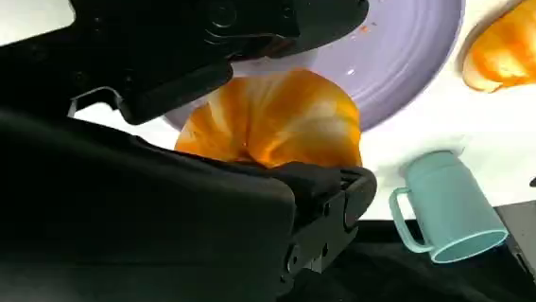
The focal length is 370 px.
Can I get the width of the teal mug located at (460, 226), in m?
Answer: Close to 0.095m.
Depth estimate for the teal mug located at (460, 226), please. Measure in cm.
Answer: Approximately 34.5cm.
